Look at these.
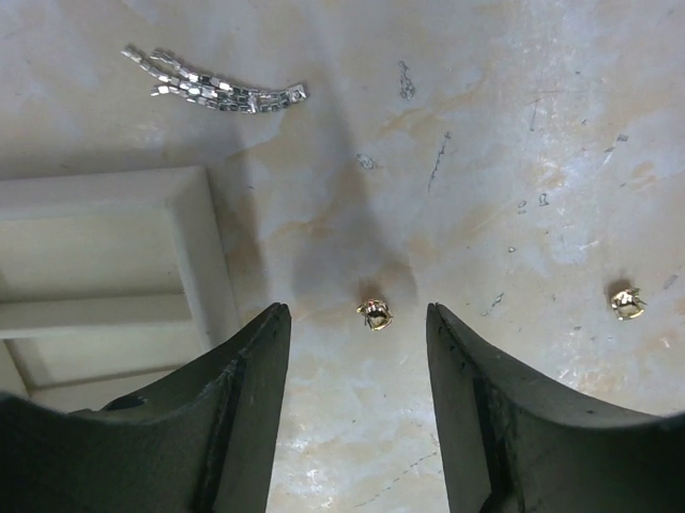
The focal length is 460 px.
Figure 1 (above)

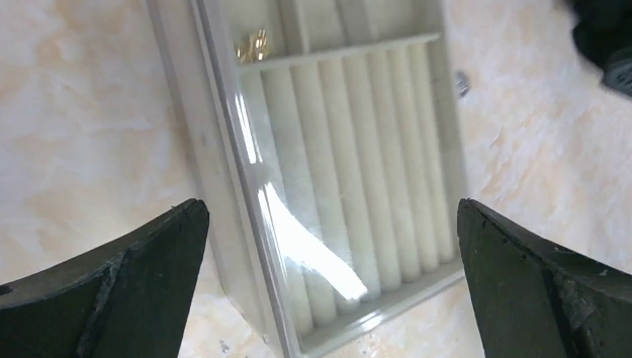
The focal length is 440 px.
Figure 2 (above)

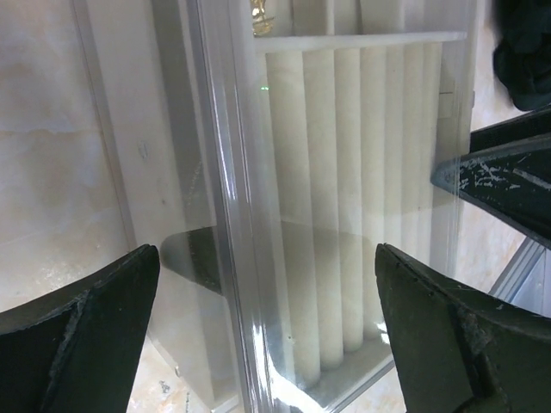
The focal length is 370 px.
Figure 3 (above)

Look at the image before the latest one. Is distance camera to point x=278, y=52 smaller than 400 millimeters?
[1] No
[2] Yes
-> [2]
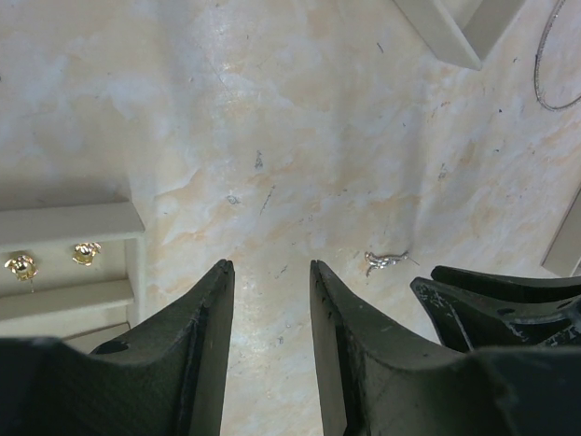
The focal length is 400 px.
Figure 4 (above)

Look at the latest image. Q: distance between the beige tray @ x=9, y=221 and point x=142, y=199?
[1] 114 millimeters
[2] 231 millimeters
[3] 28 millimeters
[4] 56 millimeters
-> [4]
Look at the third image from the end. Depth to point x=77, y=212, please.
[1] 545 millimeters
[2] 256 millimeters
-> [2]
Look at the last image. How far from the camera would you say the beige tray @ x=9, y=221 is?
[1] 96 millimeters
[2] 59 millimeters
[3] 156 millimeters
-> [3]
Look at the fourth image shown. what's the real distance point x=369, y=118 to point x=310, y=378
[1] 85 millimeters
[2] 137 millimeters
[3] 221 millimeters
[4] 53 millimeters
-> [3]
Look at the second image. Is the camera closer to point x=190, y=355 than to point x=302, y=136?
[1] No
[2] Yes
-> [1]
